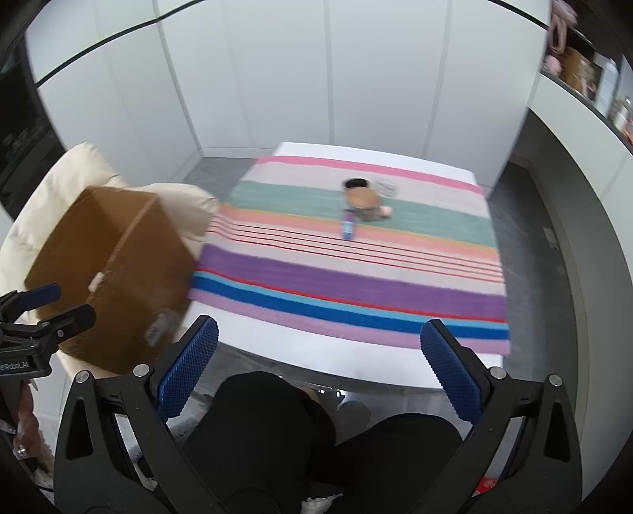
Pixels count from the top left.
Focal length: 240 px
**Depth to the spot at [419, 103], please. Answer in centimeters. No need to be exact. Just the number.**
85

**Depth to the spot at [434, 307], please. Answer in centimeters. No need to be exact. Just the number.**
36

**Depth to the spot at [482, 252], please. Answer in centimeters. No need to be exact. Just the number.**
41

**Depth to the spot at [151, 279], please. Answer in centimeters. No need to be exact. Just the number.**
31

**Depth to the spot at [126, 143], please. Answer in centimeters. No need to be exact. Just the number.**
84

**Depth to the spot at [374, 382], please. Answer in centimeters. No need to be exact. Just the number.**
31

**please estimate depth for the spot at [234, 166]
Answer in centimeters. No need to be exact. Just the number.**
136

